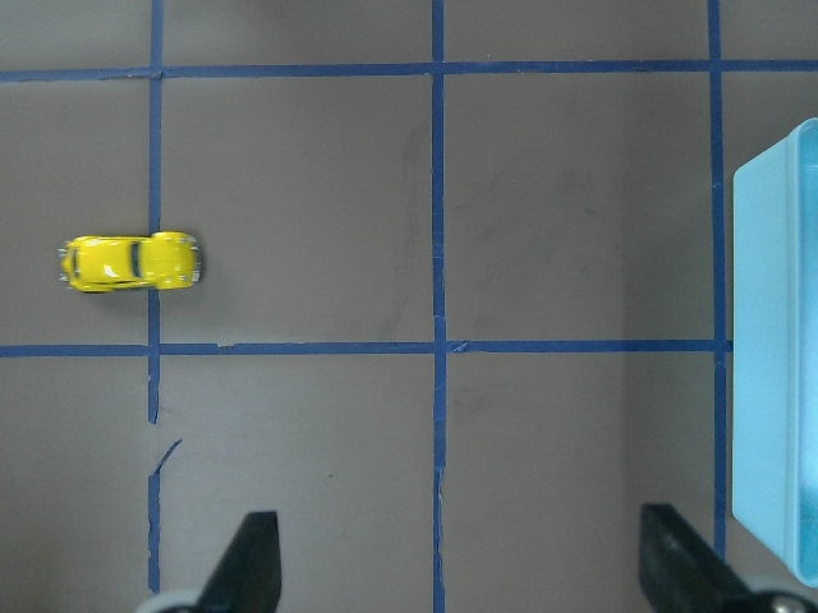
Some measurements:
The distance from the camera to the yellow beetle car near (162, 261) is 487 millimeters.
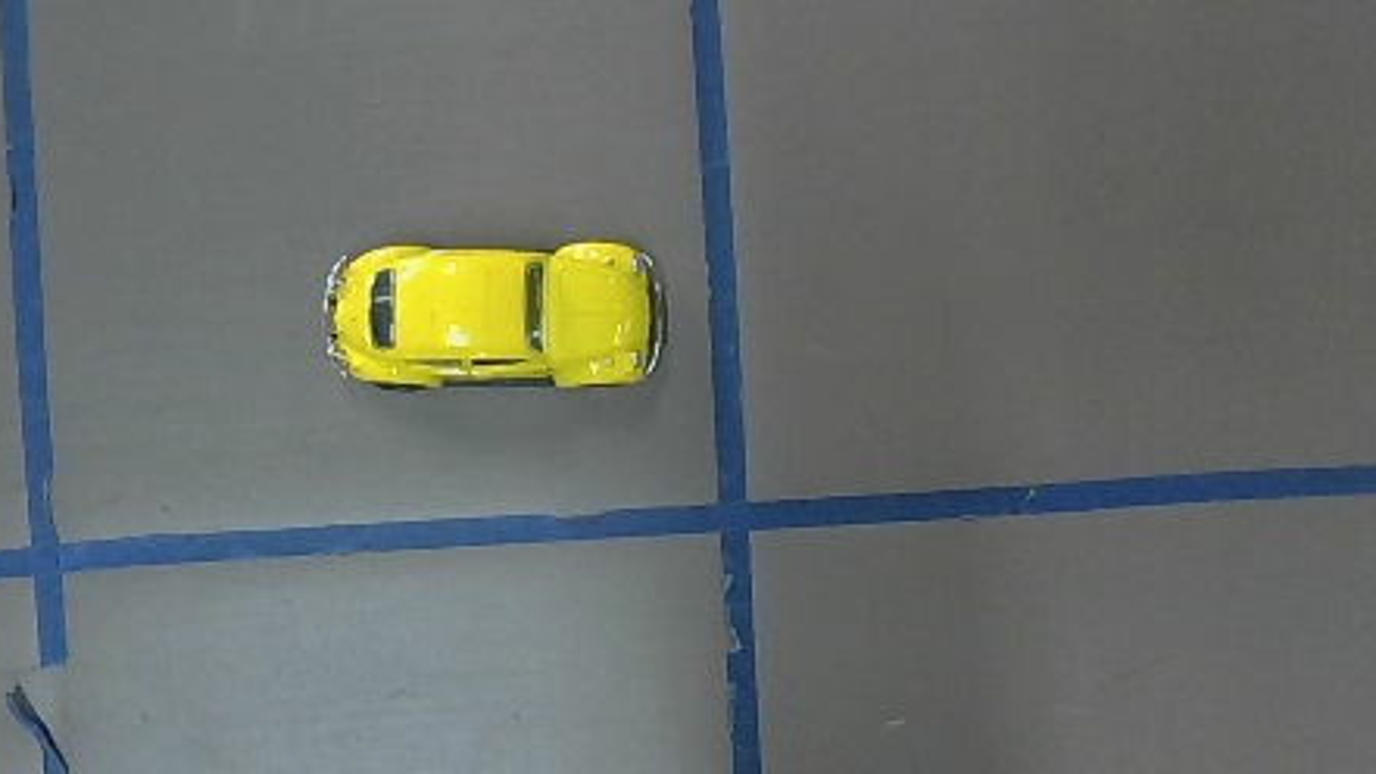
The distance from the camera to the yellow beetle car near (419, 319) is 469 millimeters.
